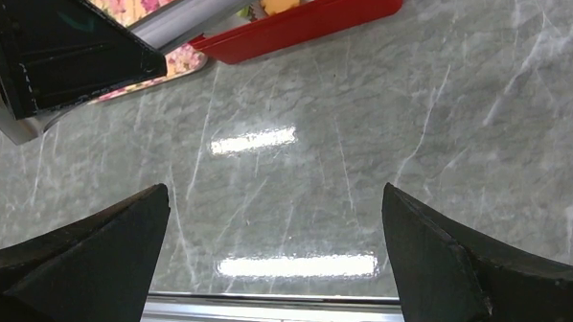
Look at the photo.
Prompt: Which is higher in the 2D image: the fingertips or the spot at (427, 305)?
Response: the fingertips

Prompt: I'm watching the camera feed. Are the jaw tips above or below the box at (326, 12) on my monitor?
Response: below

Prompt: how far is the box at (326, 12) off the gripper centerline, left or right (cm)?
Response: right by 3.8

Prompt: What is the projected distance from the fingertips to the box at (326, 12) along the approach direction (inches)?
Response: 8.5

